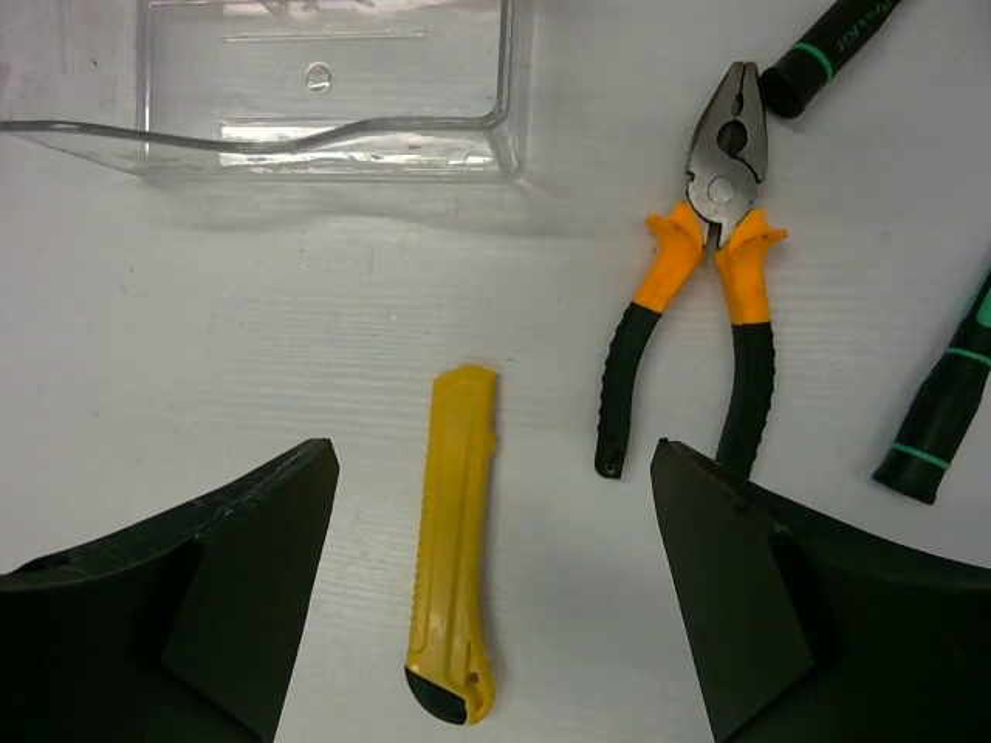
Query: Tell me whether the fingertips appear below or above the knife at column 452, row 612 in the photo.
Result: In the photo, the fingertips are above the knife at column 452, row 612.
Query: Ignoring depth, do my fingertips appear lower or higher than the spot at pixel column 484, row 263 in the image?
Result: The fingertips are lower in the image.
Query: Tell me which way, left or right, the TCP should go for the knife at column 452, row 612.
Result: To bring the tool in line with the knife at column 452, row 612, nudge it left.
